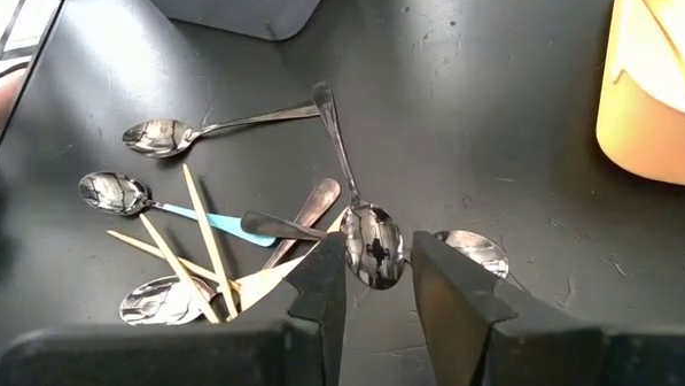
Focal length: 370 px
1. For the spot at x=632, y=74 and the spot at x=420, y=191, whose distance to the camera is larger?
The spot at x=420, y=191.
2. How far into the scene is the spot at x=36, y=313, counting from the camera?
29.5 cm.
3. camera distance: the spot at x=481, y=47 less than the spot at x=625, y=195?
No.
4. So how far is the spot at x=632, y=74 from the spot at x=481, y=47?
14.7 cm.
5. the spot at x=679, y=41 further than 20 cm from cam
Yes.
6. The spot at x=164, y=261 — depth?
28.7 cm.
